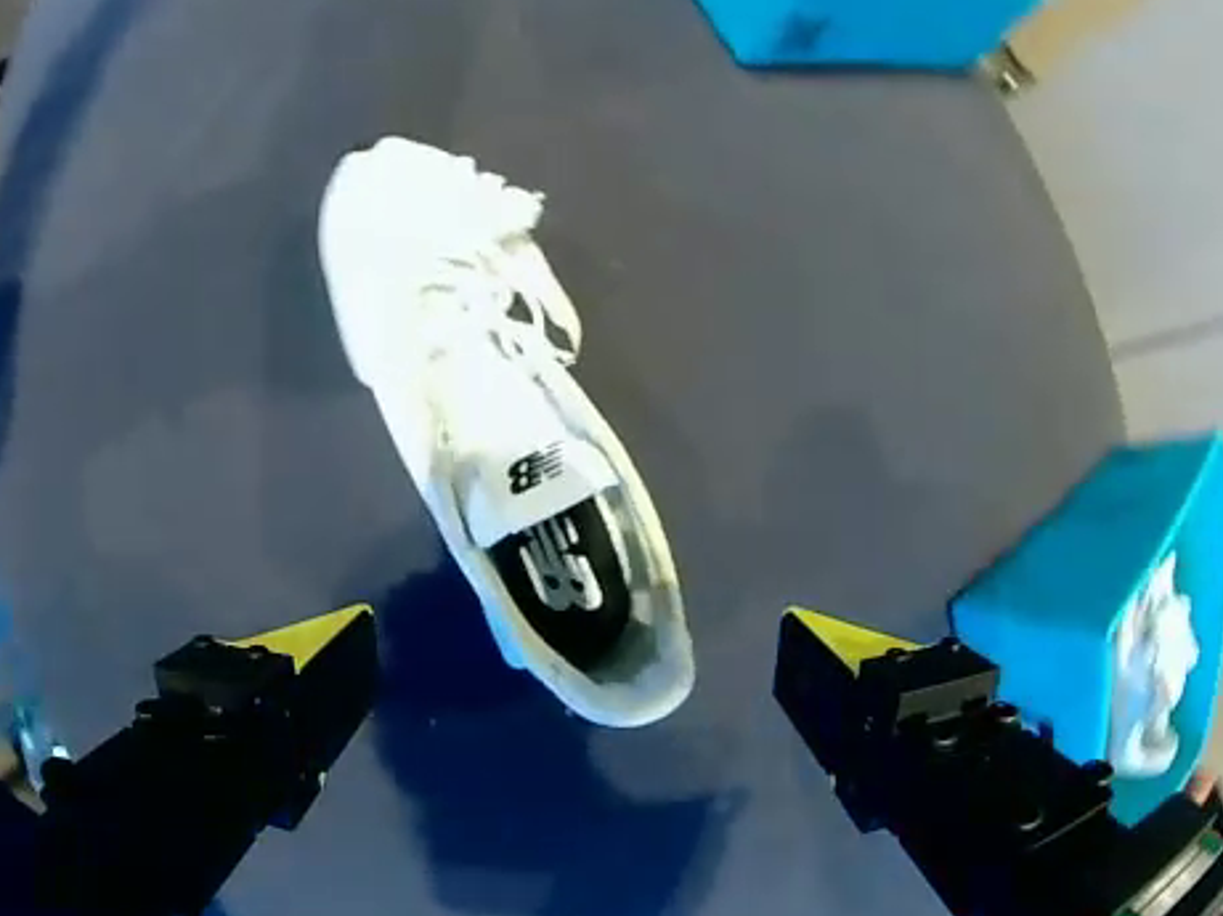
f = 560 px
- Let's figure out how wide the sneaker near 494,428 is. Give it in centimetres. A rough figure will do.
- about 7 cm
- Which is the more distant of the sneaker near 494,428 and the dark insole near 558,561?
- the dark insole
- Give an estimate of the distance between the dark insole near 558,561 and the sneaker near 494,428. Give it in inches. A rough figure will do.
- about 3 in
